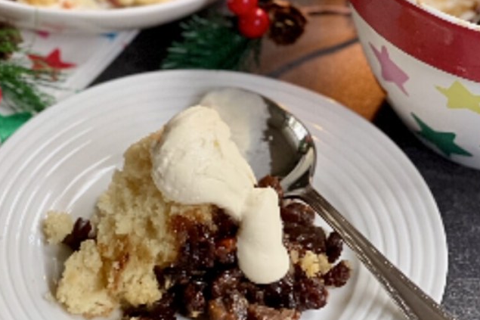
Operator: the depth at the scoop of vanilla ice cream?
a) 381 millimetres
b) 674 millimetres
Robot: b
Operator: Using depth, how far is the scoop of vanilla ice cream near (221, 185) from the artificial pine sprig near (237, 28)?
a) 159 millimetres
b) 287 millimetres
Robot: a
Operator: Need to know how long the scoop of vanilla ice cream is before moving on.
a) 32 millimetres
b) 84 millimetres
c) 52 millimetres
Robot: b
